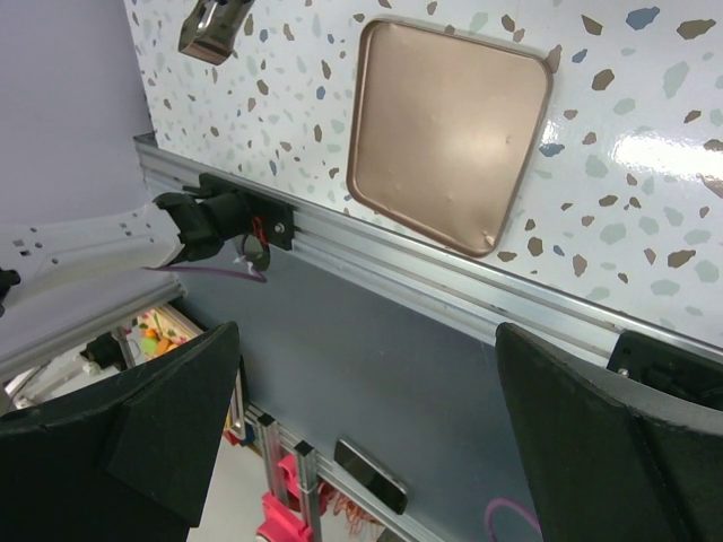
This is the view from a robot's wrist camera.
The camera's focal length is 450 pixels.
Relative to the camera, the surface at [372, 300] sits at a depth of 0.57 meters.
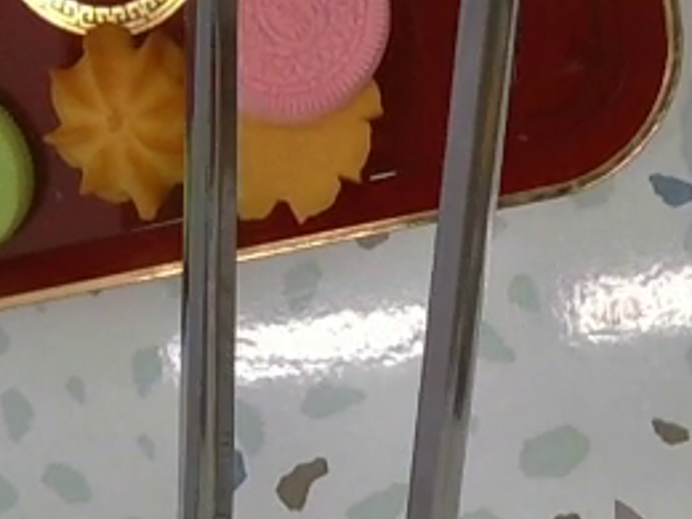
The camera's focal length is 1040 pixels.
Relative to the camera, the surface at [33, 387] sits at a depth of 0.29 meters.
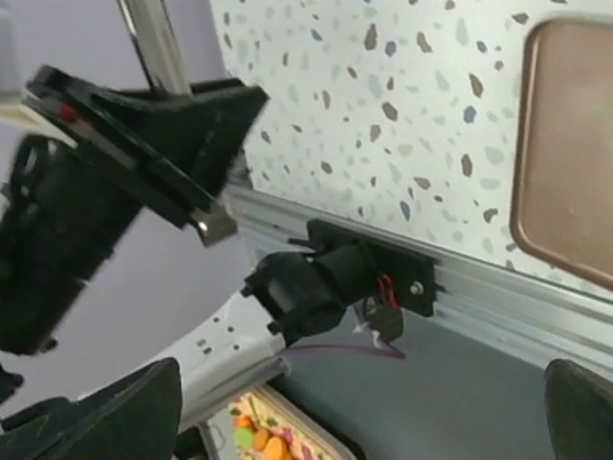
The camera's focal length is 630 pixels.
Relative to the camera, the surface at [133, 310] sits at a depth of 0.88 meters.
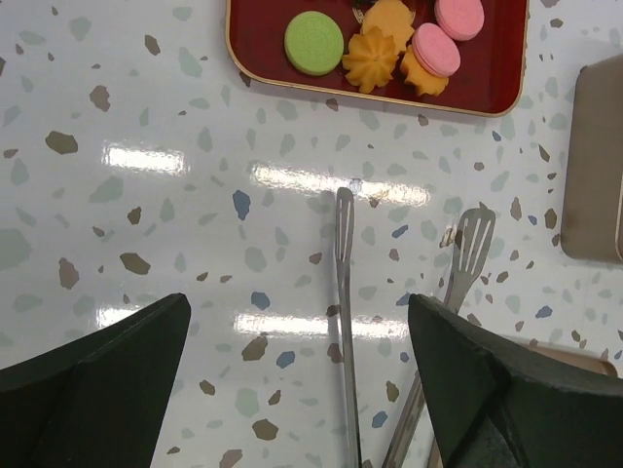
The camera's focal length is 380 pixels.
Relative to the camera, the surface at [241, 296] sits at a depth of 0.28 meters.
